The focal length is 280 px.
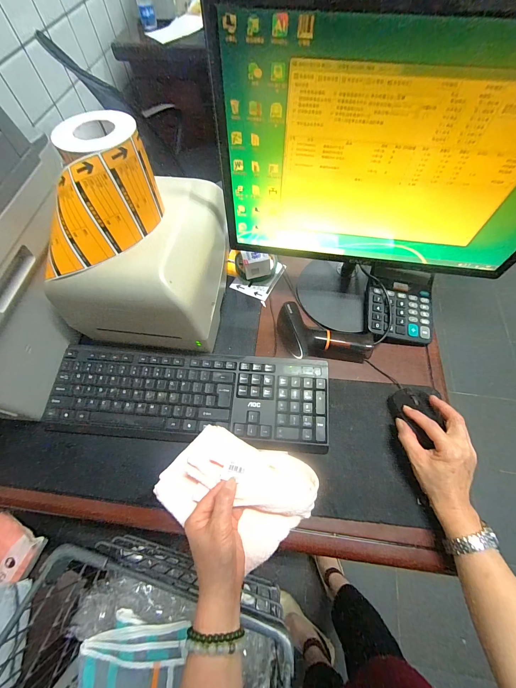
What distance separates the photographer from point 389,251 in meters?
0.429

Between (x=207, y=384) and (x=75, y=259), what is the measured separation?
0.236 metres

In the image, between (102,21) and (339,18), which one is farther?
(102,21)

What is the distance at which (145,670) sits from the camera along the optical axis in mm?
356

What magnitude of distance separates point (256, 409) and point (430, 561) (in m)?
0.289

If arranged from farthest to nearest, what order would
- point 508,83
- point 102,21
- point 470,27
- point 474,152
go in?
1. point 102,21
2. point 474,152
3. point 508,83
4. point 470,27

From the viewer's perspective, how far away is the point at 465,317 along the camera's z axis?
1.363 metres

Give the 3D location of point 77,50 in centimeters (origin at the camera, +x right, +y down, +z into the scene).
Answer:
(-64.6, -104.9, 98.9)

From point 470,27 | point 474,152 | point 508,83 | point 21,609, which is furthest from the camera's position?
point 21,609

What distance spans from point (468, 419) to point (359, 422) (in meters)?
1.073

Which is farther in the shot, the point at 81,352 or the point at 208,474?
the point at 81,352

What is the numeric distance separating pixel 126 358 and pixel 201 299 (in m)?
0.169

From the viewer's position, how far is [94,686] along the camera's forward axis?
1.190ft

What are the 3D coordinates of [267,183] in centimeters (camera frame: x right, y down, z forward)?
(1.2, -21.3, 36.7)

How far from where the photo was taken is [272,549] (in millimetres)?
341

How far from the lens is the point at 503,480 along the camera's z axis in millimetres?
1099

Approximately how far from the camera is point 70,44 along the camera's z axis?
0.958 m

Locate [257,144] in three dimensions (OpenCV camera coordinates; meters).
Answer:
(0.000, -0.236, 0.327)

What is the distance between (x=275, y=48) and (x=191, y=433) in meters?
0.446

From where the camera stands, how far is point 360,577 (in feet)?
3.070

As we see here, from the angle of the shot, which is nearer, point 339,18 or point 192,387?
point 339,18

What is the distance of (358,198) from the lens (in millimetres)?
367

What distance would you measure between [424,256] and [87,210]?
45.8 centimetres
